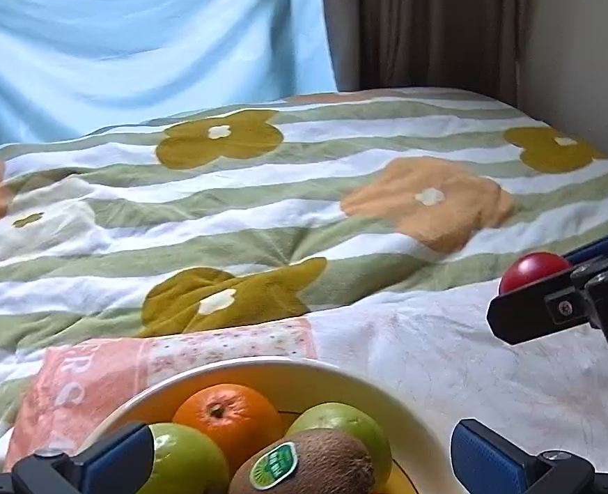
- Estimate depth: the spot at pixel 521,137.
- approximately 1.051 m
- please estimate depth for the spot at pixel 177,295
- approximately 0.678 m
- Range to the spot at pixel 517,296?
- approximately 0.167 m
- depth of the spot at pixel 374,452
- approximately 0.216 m
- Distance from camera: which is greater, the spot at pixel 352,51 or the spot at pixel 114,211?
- the spot at pixel 352,51
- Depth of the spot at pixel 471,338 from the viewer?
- approximately 0.326 m
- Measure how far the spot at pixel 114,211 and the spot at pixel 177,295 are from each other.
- approximately 0.275 m
